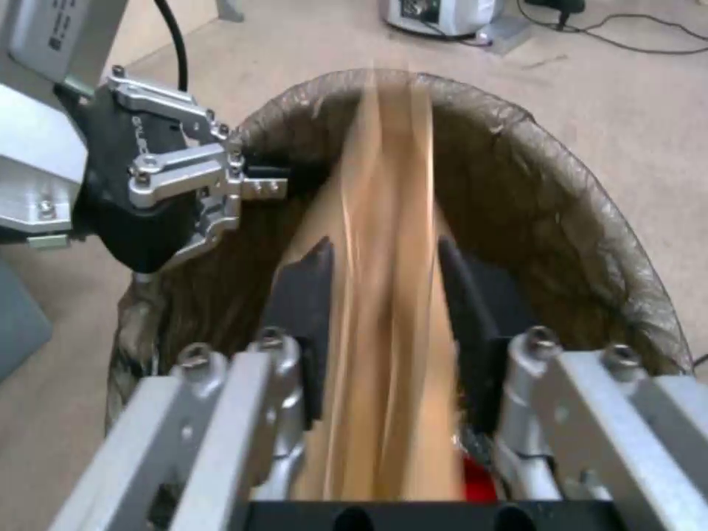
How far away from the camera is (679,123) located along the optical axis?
1069mm

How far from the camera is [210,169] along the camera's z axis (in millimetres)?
201

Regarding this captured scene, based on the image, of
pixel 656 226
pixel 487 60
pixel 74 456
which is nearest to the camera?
pixel 74 456

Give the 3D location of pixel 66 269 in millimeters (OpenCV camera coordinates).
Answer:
(-666, 10, 818)

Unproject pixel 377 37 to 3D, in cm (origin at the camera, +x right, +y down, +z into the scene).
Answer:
(8.8, -69.9, 147.7)

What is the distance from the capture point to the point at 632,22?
148.5 cm

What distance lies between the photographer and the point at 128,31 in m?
1.290

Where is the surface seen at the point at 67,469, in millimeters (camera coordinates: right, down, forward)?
(-465, 249, 574)

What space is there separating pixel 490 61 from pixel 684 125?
60.3 centimetres

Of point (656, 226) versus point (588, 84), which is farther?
point (588, 84)

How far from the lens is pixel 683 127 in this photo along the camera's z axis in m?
1.059

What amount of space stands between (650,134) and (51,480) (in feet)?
4.989

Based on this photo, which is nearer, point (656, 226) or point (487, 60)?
point (656, 226)

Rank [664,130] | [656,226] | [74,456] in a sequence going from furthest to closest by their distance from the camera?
1. [664,130]
2. [656,226]
3. [74,456]

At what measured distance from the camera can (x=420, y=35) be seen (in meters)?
1.476

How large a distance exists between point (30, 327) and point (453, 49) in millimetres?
1427

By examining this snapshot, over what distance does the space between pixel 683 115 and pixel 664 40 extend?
46.8 centimetres

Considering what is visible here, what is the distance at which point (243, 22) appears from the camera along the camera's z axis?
1606 mm

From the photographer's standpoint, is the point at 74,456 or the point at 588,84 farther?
the point at 588,84

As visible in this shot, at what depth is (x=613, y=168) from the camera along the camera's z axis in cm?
95.9

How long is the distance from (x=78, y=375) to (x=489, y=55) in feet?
4.772

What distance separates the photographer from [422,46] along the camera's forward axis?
1.423 meters

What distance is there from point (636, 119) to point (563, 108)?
0.672ft
